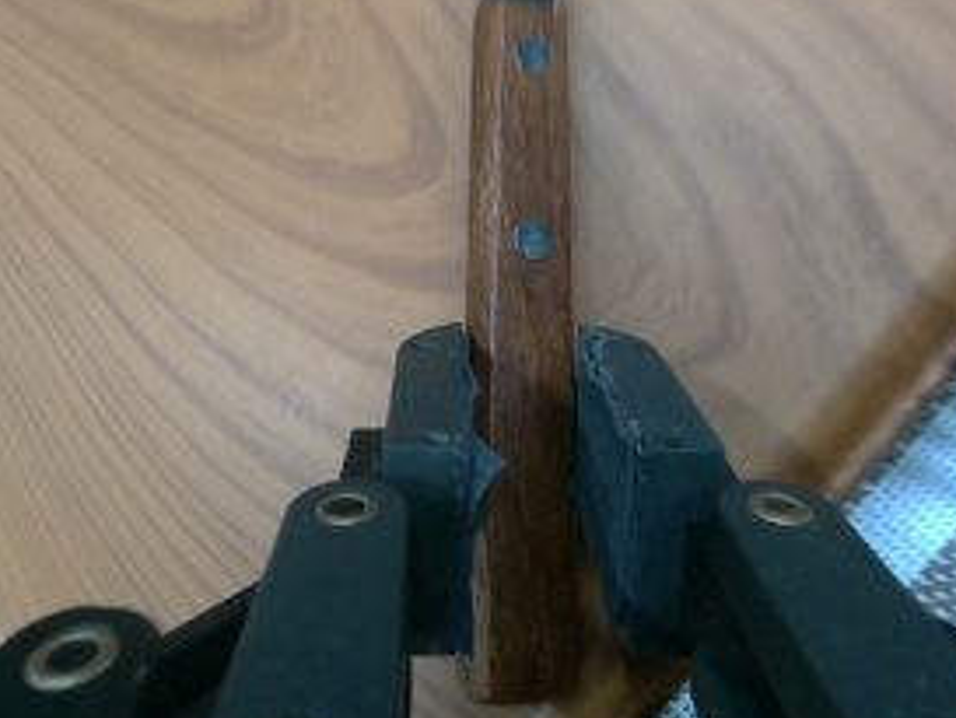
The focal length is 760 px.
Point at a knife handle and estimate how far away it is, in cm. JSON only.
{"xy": [516, 667], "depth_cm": 8.5}
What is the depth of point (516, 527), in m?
0.088
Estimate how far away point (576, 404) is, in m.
0.092
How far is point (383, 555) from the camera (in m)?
0.063
